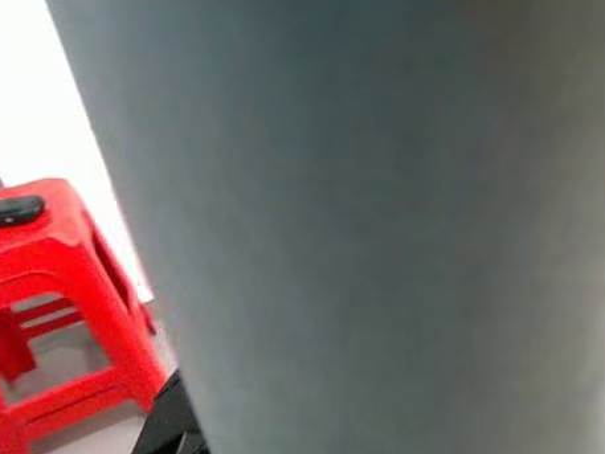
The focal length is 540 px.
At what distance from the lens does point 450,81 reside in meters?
0.04

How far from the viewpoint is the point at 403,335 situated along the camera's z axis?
4.6 cm

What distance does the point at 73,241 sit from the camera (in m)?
0.94

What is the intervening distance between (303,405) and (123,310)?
108.3 cm

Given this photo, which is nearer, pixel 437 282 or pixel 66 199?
pixel 437 282

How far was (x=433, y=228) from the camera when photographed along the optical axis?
0.04 m

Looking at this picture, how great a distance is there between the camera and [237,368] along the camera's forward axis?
2.12 inches

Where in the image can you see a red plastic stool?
[24, 317]

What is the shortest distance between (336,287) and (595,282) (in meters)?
0.02

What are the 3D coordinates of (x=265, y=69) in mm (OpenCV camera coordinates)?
(-3, -12, 39)

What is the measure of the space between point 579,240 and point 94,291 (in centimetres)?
103.1

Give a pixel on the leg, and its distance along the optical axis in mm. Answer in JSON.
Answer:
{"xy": [416, 236], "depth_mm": 42}

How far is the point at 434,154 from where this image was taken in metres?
0.04

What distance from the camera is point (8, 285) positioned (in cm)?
91.8

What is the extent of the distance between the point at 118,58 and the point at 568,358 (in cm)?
4.7

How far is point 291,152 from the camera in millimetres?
42

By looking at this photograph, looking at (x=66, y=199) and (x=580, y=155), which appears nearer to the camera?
(x=580, y=155)

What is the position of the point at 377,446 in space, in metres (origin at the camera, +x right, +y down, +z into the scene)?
(0.008, 0.022, 0.053)
